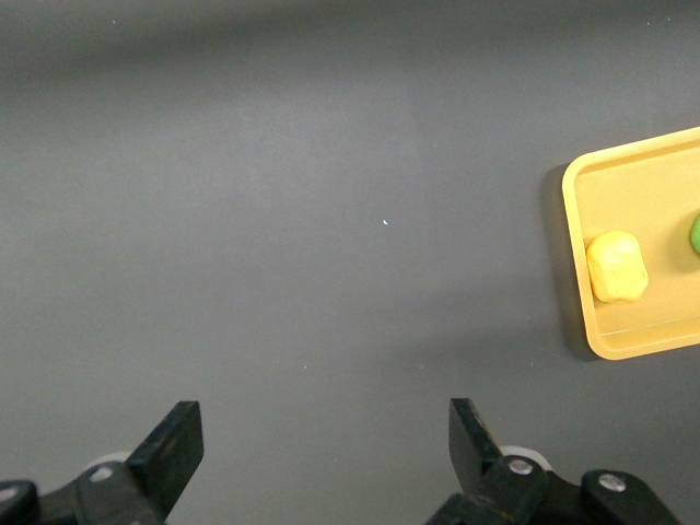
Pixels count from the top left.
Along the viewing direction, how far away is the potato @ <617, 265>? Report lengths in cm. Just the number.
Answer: 48.8
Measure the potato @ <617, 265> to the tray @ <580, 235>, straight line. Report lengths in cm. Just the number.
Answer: 5.3
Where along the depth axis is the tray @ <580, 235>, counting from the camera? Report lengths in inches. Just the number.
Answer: 20.2
